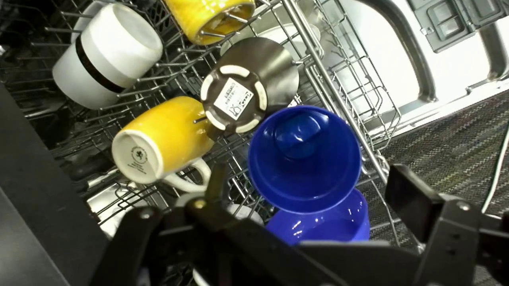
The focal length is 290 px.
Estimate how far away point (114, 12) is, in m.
0.32
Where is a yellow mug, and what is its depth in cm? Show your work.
Pixel: (171, 139)
Edges: (118, 131), (210, 148)
Apparent size = sqrt((210 - 118)**2 + (148 - 131)**2) = 94 px
Physical size ~ 10.3 cm
Depth = focal length * physical size / apparent size = 290 * 10.3 / 94 = 31.8 cm
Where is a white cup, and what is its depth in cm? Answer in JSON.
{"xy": [107, 56], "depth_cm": 32.6}
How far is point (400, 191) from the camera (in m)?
0.15
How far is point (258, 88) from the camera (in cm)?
25.2
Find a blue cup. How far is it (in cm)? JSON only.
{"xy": [306, 171], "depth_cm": 33.3}
